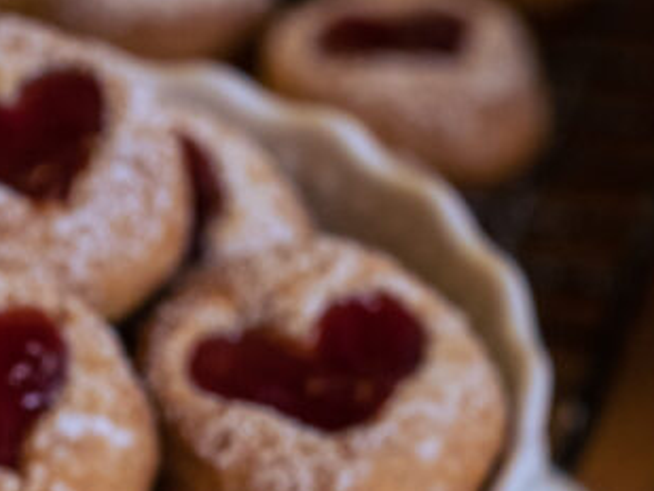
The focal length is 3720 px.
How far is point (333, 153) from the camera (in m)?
0.550
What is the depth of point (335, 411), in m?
0.496
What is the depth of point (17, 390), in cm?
47.7
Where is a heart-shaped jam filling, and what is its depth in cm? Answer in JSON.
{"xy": [318, 365], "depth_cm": 49.8}
